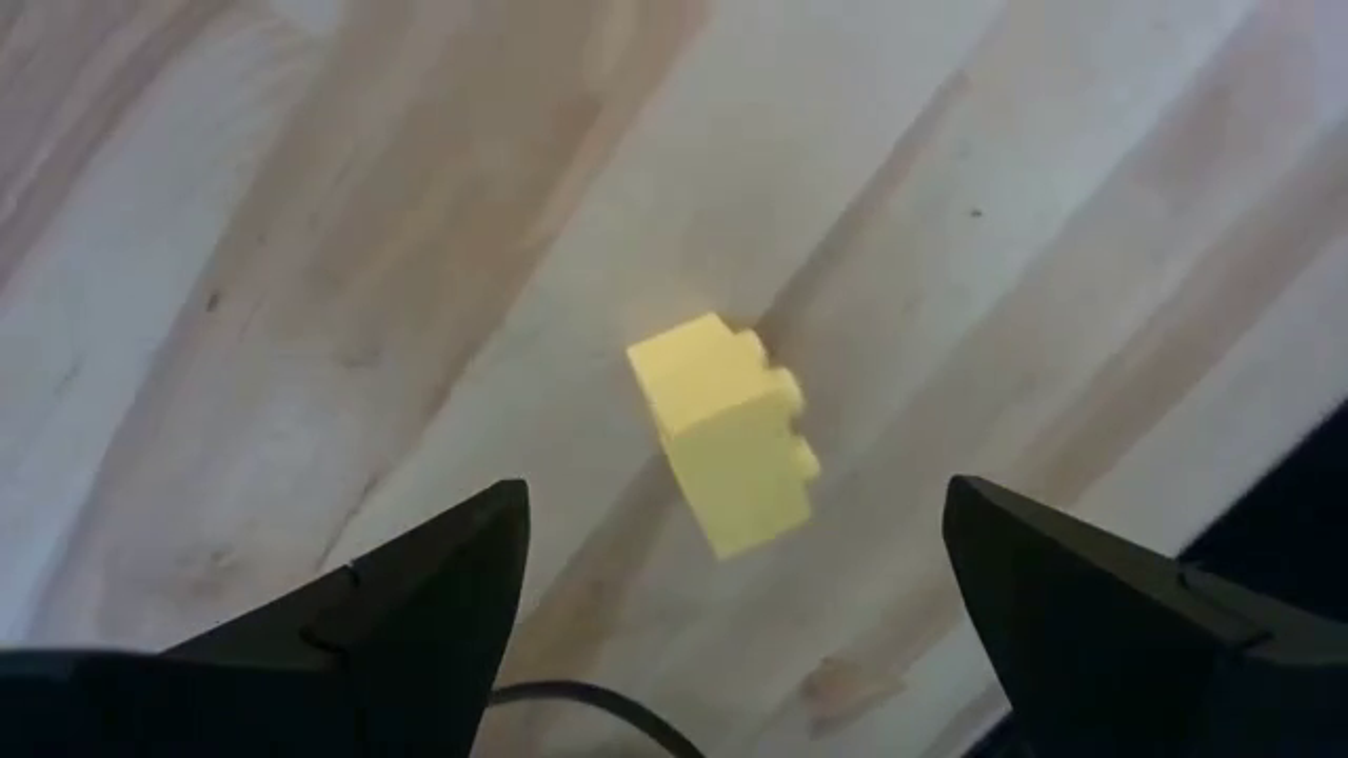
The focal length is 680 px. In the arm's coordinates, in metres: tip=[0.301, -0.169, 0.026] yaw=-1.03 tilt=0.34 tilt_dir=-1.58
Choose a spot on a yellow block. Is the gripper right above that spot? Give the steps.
Yellow block: at (725, 434)
Going straight down, the gripper lands at: (726, 478)
Gap right in the image ~ 0.000 m
Gap up in the image ~ 0.008 m
Image right, in the arm's axes = (cos(yaw), sin(yaw)) = (cos(-1.03), sin(-1.03)) = (0.515, -0.857)
Image up, in the arm's axes = (-sin(yaw), cos(yaw)) = (0.857, 0.515)
Move = gap right * image right + gap up * image up = 0.000 * (0.515, -0.857) + 0.008 * (0.857, 0.515) = (0.007, 0.004) m
New position = tip + move = (0.301, -0.169) + (0.007, 0.004) = (0.308, -0.165) m
Distance to move = sqrt(0.007**2 + 0.004**2) = 0.008 m
Lined up (within 0.02 m)? 0.008 < 0.02, so yes
